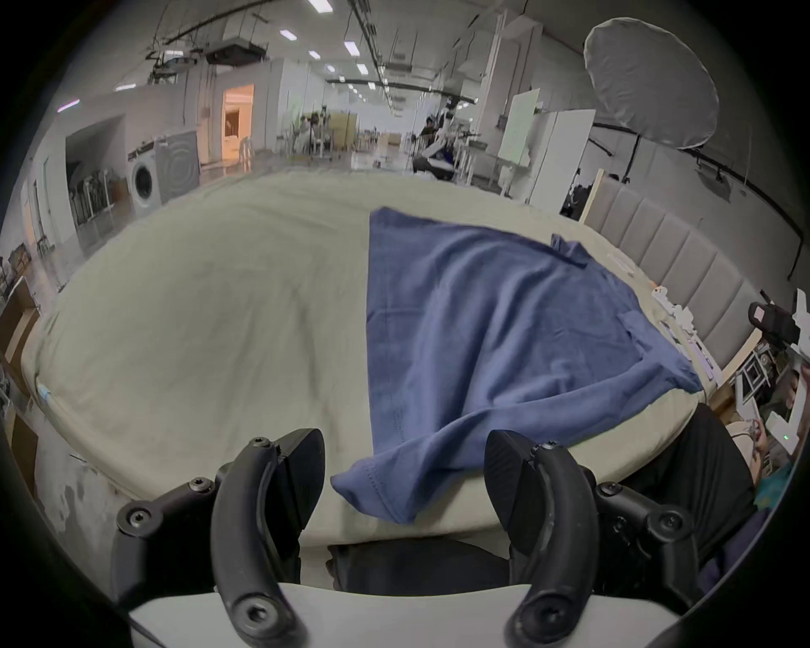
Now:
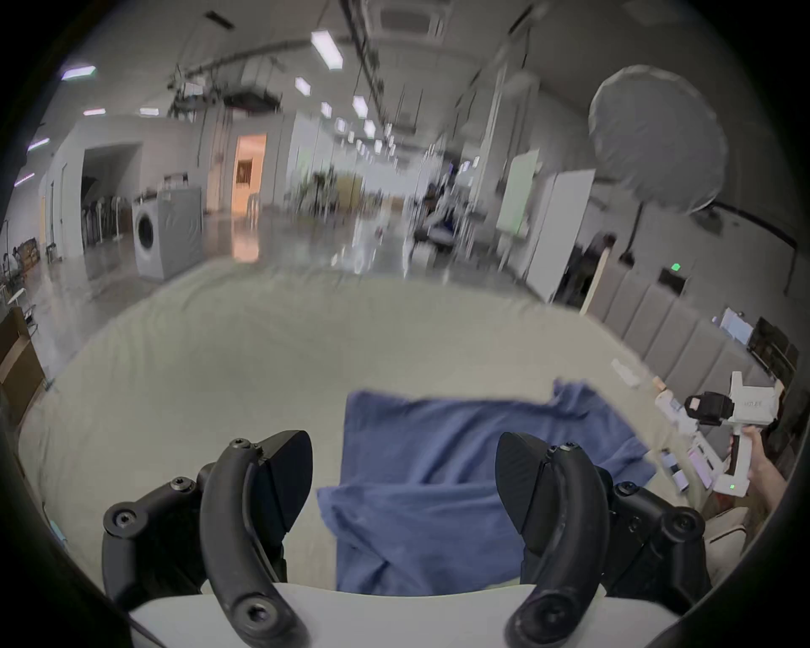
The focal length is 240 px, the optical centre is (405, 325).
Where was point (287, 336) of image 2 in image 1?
[307, 205]
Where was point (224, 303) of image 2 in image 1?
[239, 198]
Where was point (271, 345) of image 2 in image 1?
[293, 209]
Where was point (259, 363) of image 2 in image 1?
[283, 217]
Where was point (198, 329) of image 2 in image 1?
[217, 211]
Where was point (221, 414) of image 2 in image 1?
[248, 241]
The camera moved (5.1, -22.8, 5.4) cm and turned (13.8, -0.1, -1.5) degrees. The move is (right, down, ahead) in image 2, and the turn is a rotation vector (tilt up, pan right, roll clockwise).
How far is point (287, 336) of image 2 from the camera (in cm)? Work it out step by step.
Same point in image 1: (307, 205)
Lens distortion: too large to triangulate
Depth by eye ≈ 60.0 cm
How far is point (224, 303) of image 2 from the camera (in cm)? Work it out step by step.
Same point in image 1: (239, 198)
Lens distortion: too large to triangulate
Depth by eye ≈ 69.1 cm
